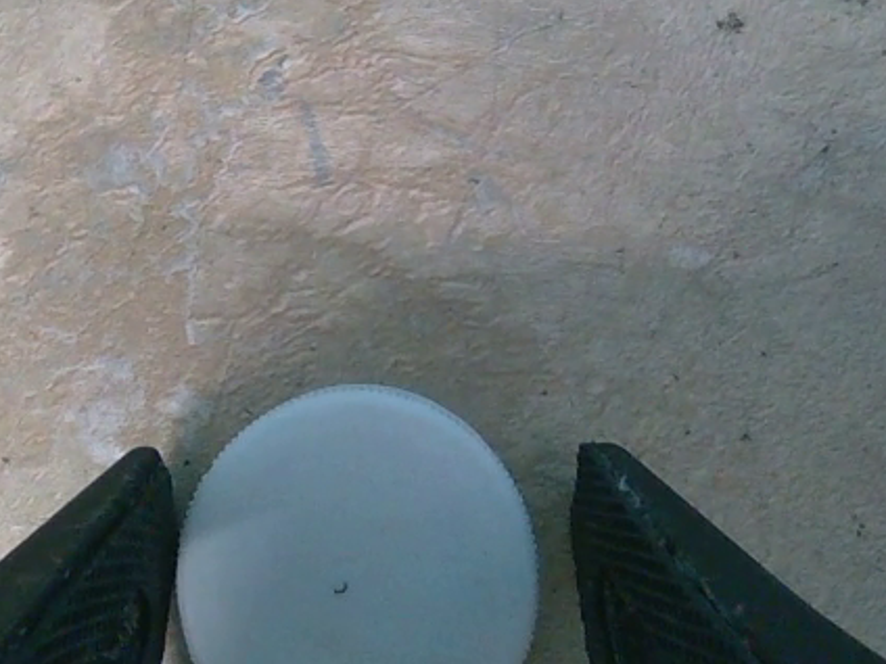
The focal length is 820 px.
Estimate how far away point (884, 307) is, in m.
0.10
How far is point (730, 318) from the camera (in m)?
0.10
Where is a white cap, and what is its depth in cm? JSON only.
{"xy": [356, 560], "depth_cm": 8.6}
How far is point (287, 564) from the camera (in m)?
0.09
